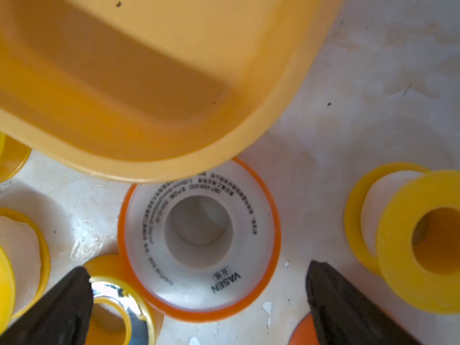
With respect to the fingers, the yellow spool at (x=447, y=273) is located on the right.
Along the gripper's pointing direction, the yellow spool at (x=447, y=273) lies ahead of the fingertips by 0.9 centimeters.
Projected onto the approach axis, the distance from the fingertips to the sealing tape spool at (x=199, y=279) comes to 1.0 centimeters.
